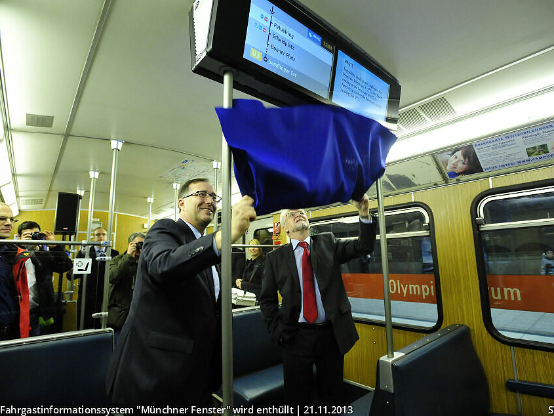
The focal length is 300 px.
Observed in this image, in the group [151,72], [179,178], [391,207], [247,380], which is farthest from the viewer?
[179,178]

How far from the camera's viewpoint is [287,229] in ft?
9.95

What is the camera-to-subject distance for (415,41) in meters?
1.86

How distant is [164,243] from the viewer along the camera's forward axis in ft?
4.73

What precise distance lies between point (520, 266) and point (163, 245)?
3.11 m

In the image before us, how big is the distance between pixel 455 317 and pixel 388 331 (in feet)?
5.66

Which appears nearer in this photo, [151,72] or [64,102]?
[151,72]

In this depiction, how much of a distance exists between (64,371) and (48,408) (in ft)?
0.73

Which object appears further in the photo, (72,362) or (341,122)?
(72,362)

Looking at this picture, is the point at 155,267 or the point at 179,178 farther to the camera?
the point at 179,178

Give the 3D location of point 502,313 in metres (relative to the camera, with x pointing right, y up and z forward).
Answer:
(2.14, -1.00, 2.74)

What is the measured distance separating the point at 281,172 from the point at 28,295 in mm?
2892

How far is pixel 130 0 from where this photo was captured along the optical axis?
1.58m

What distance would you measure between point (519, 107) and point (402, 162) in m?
1.10

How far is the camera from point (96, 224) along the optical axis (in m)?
7.99

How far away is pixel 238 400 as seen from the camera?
2.72 m

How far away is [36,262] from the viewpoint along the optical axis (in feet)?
9.61

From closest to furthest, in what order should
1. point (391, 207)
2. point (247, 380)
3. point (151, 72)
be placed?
point (151, 72), point (247, 380), point (391, 207)

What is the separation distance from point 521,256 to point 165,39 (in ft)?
11.2

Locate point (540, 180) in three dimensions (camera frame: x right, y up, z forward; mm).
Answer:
(2358, 249, 2563)

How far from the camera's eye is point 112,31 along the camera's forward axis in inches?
70.4

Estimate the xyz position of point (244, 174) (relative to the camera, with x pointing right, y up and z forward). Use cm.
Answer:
(-13, 13, 116)

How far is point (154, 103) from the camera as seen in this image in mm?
2561
